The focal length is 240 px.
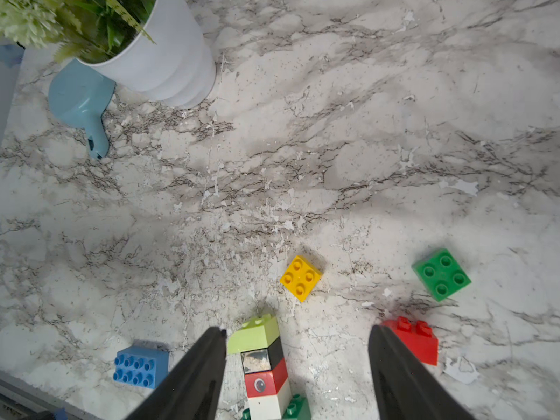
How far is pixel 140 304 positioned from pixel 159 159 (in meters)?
0.192

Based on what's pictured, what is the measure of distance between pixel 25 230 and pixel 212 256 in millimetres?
392

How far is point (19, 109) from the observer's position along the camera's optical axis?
50.3 centimetres

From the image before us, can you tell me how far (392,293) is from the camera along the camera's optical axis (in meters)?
0.227

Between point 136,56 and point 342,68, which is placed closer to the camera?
point 136,56

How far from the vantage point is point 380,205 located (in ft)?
0.796

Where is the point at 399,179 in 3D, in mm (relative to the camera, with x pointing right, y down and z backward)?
(125, -30, -240)

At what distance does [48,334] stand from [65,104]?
0.345 m

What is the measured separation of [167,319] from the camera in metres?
0.313

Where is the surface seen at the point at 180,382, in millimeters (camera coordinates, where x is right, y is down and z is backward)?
(-27, 44, -66)

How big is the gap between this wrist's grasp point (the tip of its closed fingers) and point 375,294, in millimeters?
167

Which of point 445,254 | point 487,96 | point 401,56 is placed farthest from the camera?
point 401,56

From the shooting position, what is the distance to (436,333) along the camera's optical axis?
0.690 ft

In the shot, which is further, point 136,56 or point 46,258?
point 46,258

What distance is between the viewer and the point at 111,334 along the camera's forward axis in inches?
13.44

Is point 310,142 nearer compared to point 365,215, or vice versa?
point 365,215

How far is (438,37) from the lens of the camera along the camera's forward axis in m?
0.247

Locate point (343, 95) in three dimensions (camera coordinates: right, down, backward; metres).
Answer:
(0.075, -0.126, -0.273)

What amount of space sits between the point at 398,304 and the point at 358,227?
7.9 cm

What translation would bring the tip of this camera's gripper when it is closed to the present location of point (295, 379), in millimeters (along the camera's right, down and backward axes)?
(11, 115, -151)

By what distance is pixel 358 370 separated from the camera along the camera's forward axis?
227 mm

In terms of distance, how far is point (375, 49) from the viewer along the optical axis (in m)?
0.268

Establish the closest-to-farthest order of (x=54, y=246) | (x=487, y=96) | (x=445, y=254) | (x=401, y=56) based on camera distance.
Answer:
(x=445, y=254), (x=487, y=96), (x=401, y=56), (x=54, y=246)

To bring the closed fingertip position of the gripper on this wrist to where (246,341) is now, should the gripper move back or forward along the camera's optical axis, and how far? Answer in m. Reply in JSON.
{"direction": "forward", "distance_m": 0.142}

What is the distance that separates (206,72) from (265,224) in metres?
0.205

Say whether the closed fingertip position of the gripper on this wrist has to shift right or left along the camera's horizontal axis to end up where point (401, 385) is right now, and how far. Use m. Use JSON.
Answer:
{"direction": "right", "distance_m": 0.030}

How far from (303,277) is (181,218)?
0.617ft
